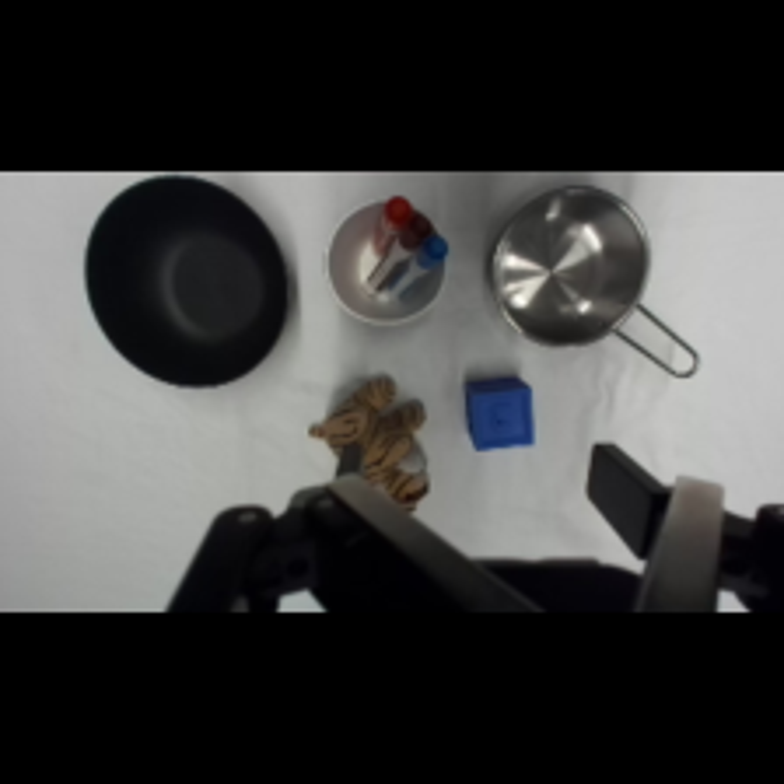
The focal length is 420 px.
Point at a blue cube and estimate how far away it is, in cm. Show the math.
Position in the image: (498, 411)
Opposite edges: (497, 384), (504, 446)
Size in the image = √((504 - 497)² + (446 - 384)²) = 62 px
Physical size ≈ 6.0 cm
Depth = focal length × physical size / size in the image = 420 × 6.0 / 62 = 40.6 cm
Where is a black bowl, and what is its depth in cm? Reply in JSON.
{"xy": [187, 281], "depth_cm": 43.1}
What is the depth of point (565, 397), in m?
0.448
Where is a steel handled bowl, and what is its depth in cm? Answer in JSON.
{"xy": [572, 264], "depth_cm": 41.4}
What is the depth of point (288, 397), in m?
0.457
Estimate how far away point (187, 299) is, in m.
0.435
